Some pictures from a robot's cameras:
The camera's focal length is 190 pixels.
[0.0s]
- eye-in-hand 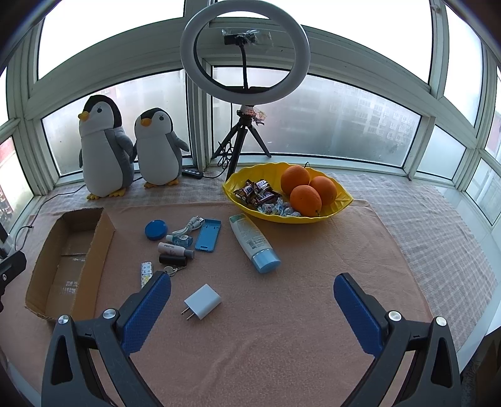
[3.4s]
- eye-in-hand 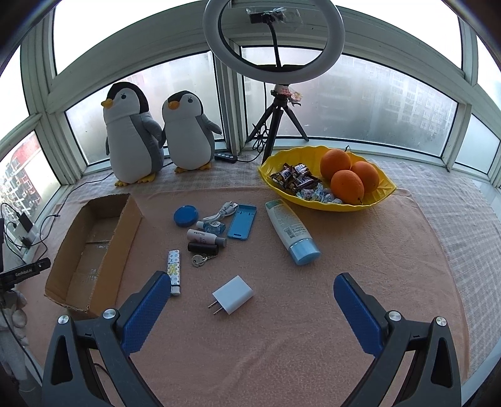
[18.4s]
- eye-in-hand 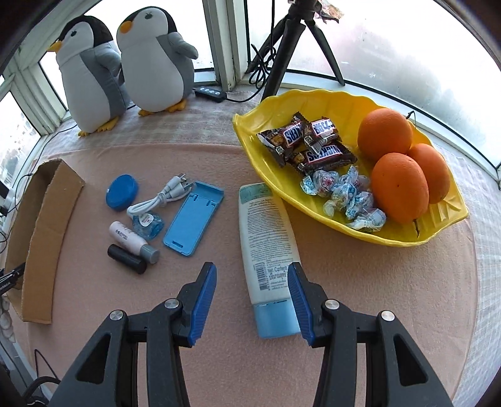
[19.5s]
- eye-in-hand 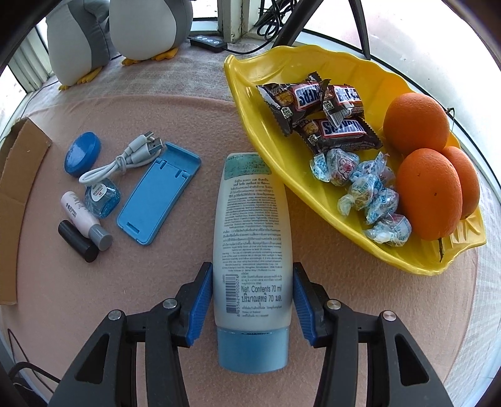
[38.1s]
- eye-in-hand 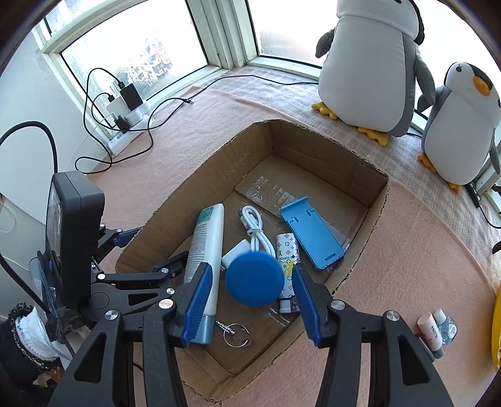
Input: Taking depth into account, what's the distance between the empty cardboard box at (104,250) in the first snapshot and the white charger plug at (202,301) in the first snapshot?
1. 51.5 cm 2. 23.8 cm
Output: 2. 23.8 cm
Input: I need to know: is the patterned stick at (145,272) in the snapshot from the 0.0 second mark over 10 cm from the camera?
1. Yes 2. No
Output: 1. Yes
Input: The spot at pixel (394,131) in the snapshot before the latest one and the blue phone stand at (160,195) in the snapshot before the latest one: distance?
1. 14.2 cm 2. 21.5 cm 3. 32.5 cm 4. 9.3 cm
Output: 2. 21.5 cm
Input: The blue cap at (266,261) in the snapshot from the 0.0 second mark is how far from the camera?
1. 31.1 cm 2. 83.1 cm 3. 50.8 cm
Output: 1. 31.1 cm
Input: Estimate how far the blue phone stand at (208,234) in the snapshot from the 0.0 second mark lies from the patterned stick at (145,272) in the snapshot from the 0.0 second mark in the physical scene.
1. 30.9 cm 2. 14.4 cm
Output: 2. 14.4 cm
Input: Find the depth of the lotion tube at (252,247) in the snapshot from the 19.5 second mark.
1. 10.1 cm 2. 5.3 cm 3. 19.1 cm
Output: 1. 10.1 cm
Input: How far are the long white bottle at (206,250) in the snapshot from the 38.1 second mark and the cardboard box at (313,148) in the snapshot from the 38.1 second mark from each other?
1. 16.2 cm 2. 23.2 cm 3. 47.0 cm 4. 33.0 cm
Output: 1. 16.2 cm
